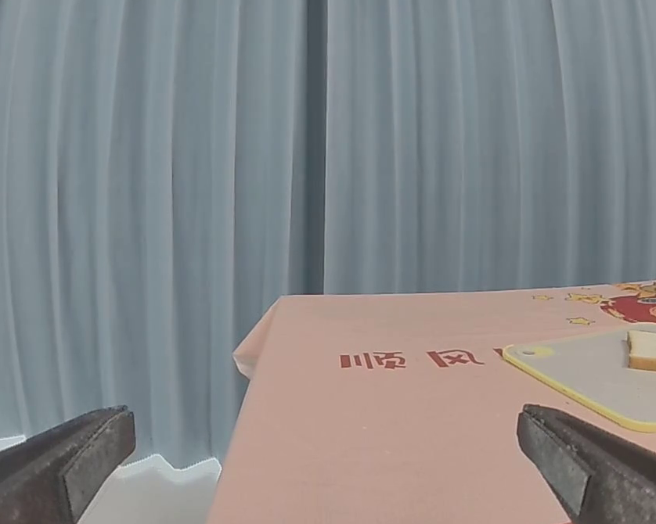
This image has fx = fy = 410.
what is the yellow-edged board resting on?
it's resting on the pink-covered table.
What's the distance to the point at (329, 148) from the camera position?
44.2 in
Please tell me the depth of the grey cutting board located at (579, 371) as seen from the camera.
13.7 in
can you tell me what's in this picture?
a table with a pink cover with red chinese characters on it stands in front of blue-grey curtains, with a yellow-edged board holding a piece of bread or something similar at the right and two dark gripper fingers at the bottom.
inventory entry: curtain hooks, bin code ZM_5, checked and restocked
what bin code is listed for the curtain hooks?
the bin code listed is ZM_5.
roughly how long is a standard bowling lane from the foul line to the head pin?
about 18 metres (60 feet)
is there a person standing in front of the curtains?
no, there's nobody in front of the curtains.
